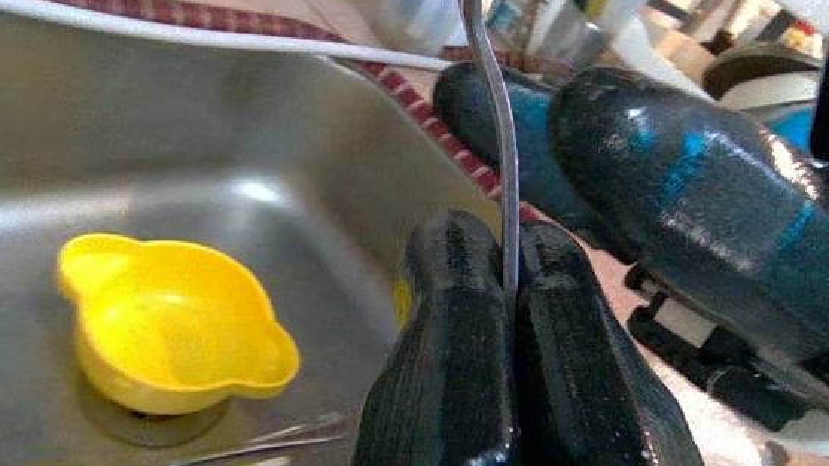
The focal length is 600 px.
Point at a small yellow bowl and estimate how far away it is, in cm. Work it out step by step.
Position in the image: (173, 337)
Opposite edges: (163, 240), (198, 412)
Size in pixels = sqrt((198 - 163)^2 + (412 - 240)^2) = 176 px
Physical size: about 10.8 cm
Distance = focal length * physical size / size in pixels = 600 * 10.8 / 176 = 36.8 cm
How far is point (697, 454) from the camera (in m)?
0.062
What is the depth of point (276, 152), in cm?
49.1
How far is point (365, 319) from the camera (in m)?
0.485
